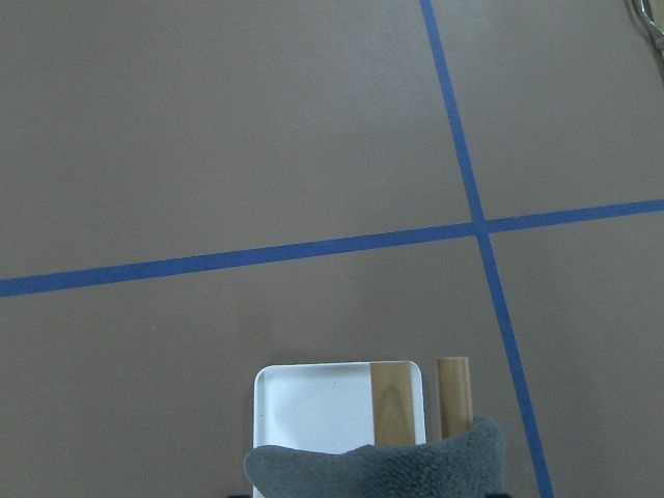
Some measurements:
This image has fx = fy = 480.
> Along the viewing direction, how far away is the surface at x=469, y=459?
The camera depth at the surface at x=469, y=459 is 0.165 metres.
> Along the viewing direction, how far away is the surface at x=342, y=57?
The camera depth at the surface at x=342, y=57 is 0.359 metres.
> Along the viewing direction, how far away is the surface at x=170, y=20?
The camera depth at the surface at x=170, y=20 is 0.330 metres.
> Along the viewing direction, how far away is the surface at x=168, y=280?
The camera depth at the surface at x=168, y=280 is 0.291 metres.
